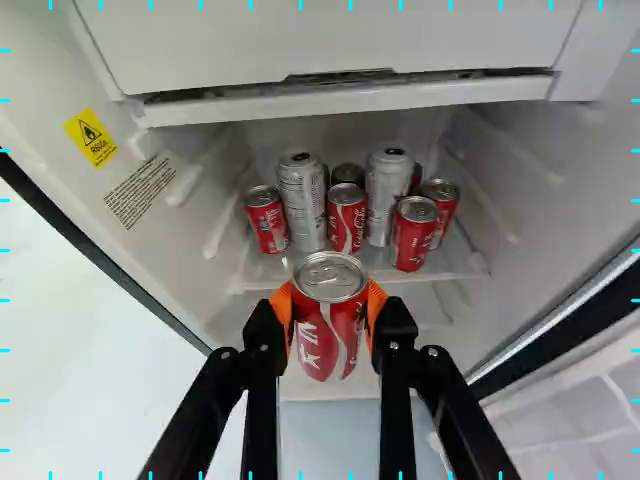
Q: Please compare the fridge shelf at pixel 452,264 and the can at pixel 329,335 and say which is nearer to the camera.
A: The can.
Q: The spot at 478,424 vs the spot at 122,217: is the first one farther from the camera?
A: No.
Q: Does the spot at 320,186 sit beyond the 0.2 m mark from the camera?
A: Yes.
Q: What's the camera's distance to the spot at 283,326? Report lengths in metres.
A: About 0.141 m.
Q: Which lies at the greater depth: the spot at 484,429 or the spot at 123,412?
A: The spot at 123,412.
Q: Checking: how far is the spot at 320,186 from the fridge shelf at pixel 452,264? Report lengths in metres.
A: About 0.224 m.
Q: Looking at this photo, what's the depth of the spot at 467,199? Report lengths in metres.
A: About 0.382 m.
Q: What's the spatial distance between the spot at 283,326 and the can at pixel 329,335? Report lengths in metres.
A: About 0.050 m.
